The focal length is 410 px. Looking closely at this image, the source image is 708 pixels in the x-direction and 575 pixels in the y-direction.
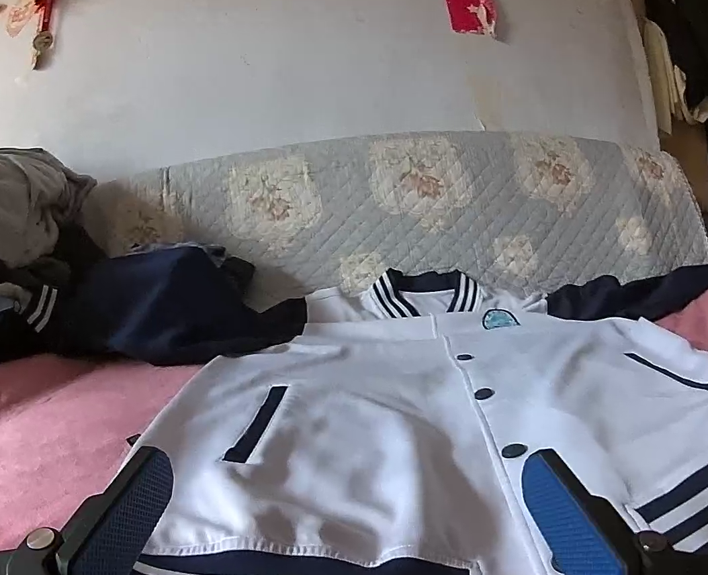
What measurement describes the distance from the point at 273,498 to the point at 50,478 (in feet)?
0.575

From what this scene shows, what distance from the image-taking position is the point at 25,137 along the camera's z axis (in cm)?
85.6

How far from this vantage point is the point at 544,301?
2.202 feet

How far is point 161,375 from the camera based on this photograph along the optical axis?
17.70 inches

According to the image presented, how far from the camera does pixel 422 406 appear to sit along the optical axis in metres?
0.375

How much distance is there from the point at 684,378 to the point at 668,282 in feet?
1.292

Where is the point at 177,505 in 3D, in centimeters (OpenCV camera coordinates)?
(-10.4, 12.6, 20.3)

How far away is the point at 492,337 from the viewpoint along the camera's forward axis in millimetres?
539

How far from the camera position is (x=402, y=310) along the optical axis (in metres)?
0.689

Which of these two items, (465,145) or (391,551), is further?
(465,145)

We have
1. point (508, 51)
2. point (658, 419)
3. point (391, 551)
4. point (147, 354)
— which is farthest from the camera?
point (508, 51)

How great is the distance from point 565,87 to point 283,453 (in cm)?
99.3

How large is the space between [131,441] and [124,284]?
34.1 centimetres

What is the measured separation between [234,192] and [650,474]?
2.618ft

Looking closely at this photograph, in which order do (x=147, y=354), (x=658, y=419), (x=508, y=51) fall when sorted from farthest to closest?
(x=508, y=51) > (x=147, y=354) > (x=658, y=419)

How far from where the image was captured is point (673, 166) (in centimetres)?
76.0

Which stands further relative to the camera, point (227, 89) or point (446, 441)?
point (227, 89)

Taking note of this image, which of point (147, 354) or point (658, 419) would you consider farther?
point (147, 354)

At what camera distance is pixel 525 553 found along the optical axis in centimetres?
17.1

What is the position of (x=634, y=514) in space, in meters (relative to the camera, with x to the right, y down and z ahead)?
(0.151, 0.115, 0.157)

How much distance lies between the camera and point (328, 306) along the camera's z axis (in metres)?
0.687

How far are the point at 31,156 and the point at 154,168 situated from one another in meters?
0.304

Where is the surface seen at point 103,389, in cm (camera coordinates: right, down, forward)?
(-28.4, 10.9, 39.6)
